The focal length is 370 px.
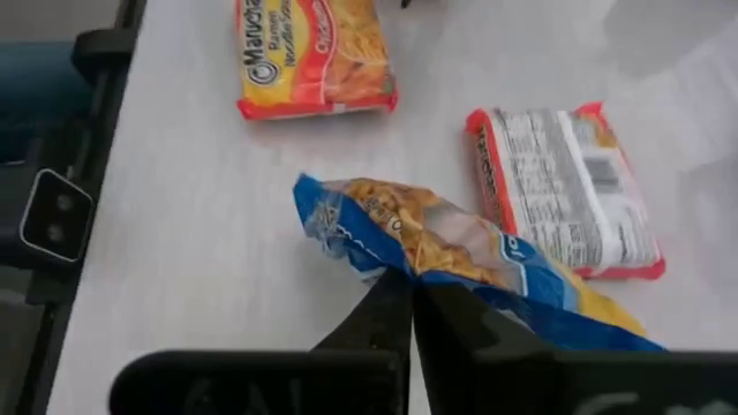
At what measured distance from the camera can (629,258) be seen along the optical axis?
0.237m

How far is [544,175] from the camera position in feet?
0.827

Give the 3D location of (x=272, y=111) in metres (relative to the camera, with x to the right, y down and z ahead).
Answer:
(-0.066, -0.067, 0.253)

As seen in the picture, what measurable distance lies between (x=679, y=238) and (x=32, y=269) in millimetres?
434

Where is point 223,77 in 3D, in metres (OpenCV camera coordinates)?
(-0.112, -0.100, 0.282)

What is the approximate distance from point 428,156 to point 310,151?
8.8cm

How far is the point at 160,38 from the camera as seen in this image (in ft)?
0.948

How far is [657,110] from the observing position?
1.113 ft

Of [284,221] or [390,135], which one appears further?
[390,135]

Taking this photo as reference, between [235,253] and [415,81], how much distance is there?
198 millimetres

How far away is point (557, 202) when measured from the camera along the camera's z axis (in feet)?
0.799

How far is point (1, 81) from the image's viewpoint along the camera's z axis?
0.902 feet

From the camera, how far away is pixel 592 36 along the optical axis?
369mm

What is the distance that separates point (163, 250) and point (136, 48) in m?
0.167

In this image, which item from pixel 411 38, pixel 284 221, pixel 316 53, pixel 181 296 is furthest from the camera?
pixel 411 38

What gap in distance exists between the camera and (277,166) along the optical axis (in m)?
0.259

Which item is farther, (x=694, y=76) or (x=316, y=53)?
(x=694, y=76)
